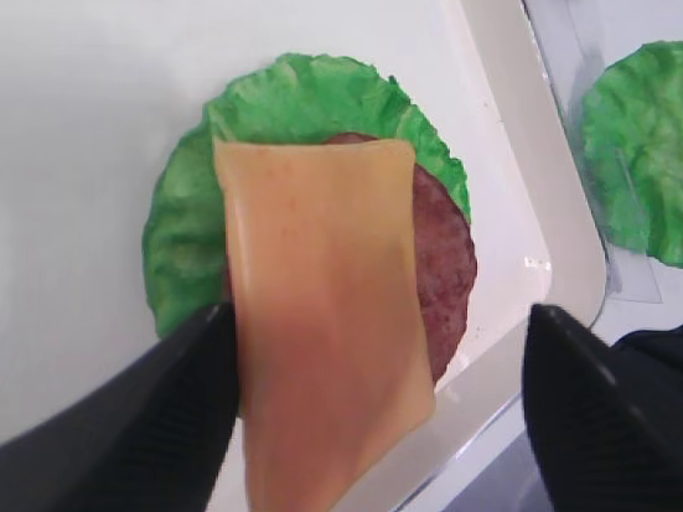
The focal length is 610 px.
To aim the arm at the tray at (119, 22), jog it 7.9 cm left and 4.9 cm up.
To line the gripper up with the cheese slice, it should move 1.0 cm left and 2.0 cm down.
For the fingers to line up with the lettuce leaf at (678, 115), the hand should shift 13.7 cm right.
The approach-axis offset between the TCP and the lettuce leaf at (678, 115) is 16.6 cm.
The forward distance from the fingertips along the tool axis to the cheese slice is 0.9 cm.
